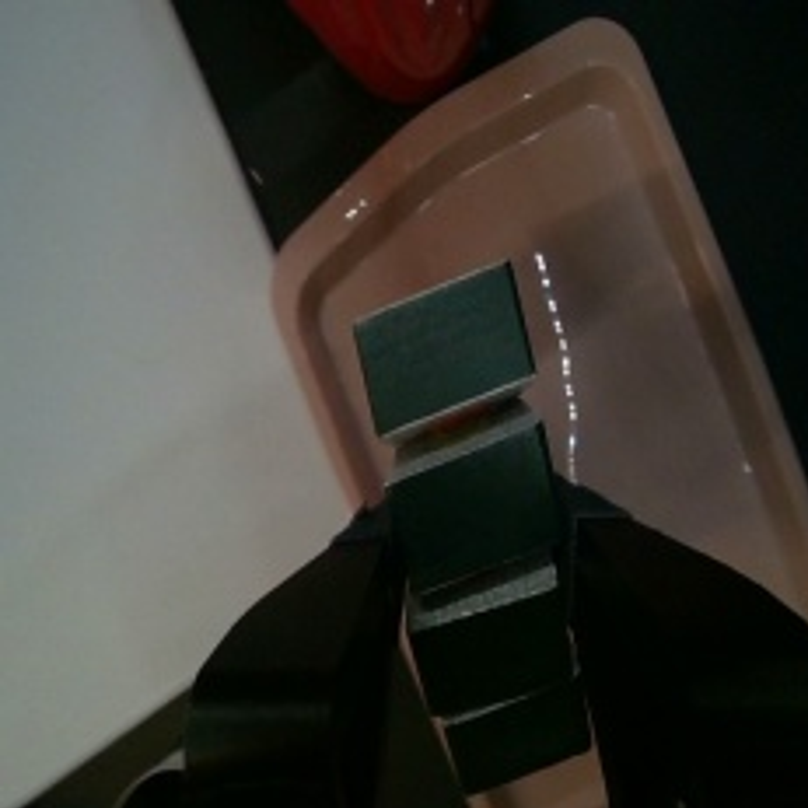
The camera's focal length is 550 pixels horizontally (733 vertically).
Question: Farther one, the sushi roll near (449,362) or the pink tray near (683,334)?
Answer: pink tray

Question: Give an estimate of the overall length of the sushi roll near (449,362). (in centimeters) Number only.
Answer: 3.2

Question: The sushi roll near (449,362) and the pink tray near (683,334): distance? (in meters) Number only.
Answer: 0.135

